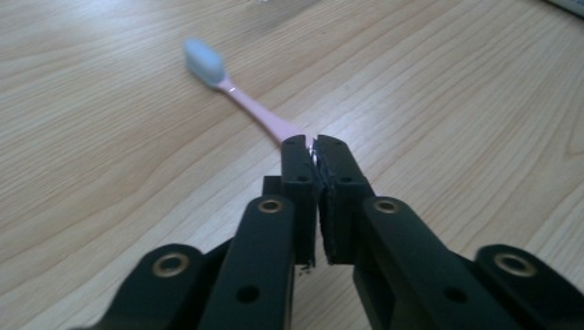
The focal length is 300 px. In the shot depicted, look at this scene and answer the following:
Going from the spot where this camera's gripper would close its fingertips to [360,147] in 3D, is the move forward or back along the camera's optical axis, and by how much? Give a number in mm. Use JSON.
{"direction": "forward", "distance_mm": 45}

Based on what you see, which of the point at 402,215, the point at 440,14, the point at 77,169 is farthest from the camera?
the point at 440,14

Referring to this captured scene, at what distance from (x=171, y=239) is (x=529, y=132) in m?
0.198

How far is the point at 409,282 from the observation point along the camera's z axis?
0.053m

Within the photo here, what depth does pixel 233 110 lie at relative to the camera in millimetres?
161

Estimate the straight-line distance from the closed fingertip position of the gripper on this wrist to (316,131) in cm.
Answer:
5.1

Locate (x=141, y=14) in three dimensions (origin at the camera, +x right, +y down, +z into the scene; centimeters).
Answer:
(-9.5, -9.5, 18.6)

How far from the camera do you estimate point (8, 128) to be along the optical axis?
147mm

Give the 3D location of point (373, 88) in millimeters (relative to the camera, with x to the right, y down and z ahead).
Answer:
(48, -45, 174)

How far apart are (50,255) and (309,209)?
0.117 metres

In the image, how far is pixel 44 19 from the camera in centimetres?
17.9

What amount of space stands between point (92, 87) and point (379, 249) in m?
0.171

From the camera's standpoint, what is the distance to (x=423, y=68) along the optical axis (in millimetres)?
183

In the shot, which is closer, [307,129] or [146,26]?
[307,129]

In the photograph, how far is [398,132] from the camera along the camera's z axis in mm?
162

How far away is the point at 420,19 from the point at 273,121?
0.428ft

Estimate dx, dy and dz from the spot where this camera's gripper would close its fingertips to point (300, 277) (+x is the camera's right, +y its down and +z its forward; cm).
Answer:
(-0.6, 4.6, 1.6)

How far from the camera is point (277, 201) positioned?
77 millimetres

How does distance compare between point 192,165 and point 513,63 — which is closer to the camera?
point 192,165

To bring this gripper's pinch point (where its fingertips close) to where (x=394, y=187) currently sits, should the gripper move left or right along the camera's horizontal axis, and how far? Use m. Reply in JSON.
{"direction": "right", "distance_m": 0.041}

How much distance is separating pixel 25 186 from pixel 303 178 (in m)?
0.135

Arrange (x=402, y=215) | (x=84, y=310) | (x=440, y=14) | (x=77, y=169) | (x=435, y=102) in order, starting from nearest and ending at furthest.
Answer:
(x=402, y=215), (x=84, y=310), (x=77, y=169), (x=435, y=102), (x=440, y=14)

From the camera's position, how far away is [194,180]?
0.467ft

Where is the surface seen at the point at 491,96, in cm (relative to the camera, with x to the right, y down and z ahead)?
(11.9, -4.1, 17.7)

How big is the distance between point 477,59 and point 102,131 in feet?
0.732

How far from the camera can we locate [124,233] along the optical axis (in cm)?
13.0

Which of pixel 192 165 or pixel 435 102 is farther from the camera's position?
pixel 435 102
